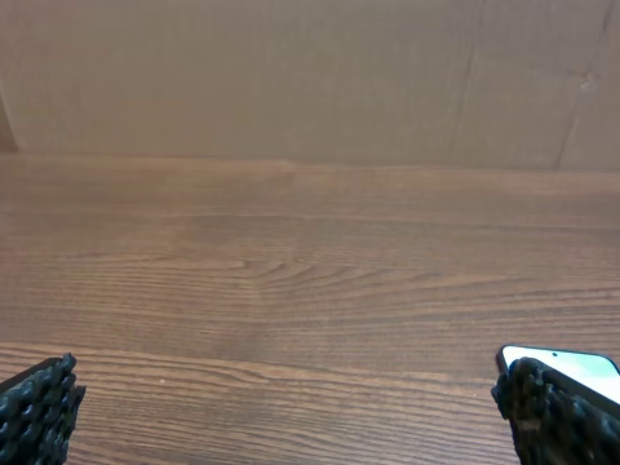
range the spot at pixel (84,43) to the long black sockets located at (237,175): not in this picture
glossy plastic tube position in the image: can't see any glossy plastic tube
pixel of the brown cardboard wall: (277,78)
